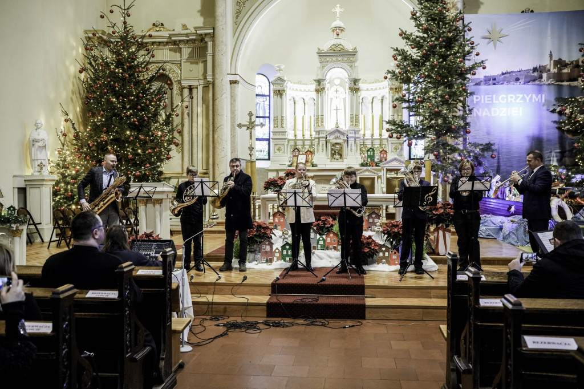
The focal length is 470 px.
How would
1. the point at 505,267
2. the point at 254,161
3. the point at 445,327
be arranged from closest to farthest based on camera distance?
1. the point at 445,327
2. the point at 505,267
3. the point at 254,161

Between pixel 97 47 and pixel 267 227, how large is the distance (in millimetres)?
8341

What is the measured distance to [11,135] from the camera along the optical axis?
33.3 ft

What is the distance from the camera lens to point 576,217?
28.8 ft

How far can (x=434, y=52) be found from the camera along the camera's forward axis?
34.2ft

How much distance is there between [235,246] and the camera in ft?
24.8

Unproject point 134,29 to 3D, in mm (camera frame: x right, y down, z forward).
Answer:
(-4737, -4978, 14320)

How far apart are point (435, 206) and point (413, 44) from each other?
15.4 ft

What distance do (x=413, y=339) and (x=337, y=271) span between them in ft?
6.65

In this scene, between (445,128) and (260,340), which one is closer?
(260,340)

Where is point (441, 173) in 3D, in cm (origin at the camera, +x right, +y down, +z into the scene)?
(368, -51, 1171)

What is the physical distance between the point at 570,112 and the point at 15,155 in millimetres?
12414

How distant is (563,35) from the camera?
1142cm

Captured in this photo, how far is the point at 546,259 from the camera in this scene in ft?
9.75

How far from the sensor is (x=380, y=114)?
14531mm

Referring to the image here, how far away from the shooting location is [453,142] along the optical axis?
1120cm

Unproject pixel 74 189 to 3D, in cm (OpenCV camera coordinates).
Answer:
(-503, -13, 1100)

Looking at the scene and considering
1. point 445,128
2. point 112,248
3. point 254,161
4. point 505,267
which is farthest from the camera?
point 254,161

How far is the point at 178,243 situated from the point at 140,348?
701 cm

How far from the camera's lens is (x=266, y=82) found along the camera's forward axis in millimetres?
16281

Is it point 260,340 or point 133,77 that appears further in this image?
point 133,77

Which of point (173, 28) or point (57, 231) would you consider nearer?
point (57, 231)

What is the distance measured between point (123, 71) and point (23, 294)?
10.6 metres
